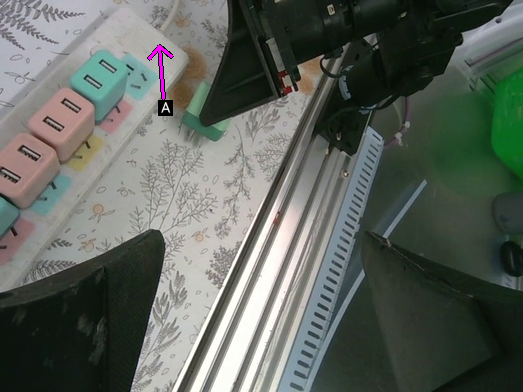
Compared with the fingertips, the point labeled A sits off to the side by ten centimetres left.
